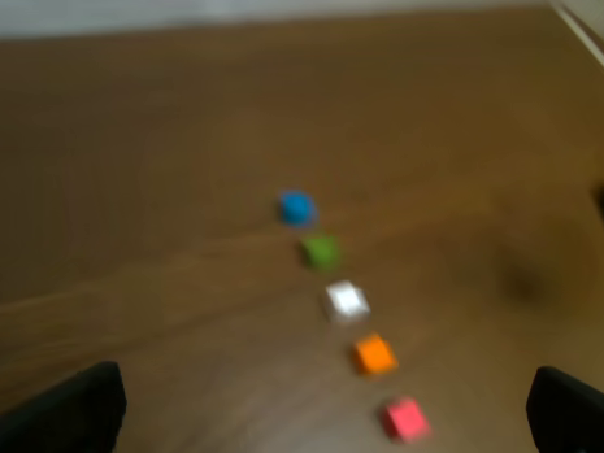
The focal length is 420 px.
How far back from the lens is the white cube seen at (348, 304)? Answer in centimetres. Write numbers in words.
Forty-three centimetres.
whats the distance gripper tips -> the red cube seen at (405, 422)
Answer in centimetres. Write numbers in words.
Thirty-two centimetres.
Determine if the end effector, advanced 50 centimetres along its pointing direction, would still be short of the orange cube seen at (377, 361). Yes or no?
No.
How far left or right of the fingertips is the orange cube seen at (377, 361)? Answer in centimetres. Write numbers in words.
Four centimetres right.
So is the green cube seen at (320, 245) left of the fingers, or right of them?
Left.
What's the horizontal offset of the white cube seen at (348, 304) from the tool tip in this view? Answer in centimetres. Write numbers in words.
One centimetre right.
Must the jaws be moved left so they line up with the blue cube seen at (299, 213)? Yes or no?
Yes.
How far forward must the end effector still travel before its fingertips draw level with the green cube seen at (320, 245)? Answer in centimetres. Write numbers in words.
Thirty-three centimetres.
